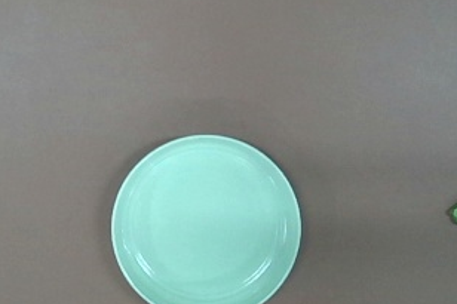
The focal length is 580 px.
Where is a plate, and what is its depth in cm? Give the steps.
Position in the image: (206, 218)
Edges: (140, 162), (272, 294)
Size in pixels = sqrt((272 - 140)^2 + (294 - 162)^2) = 187 px
Physical size: about 19.9 cm
Depth = focal length * physical size / size in pixels = 580 * 19.9 / 187 = 61.7 cm
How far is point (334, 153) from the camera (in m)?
0.63
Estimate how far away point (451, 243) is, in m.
0.63
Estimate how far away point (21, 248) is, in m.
0.64
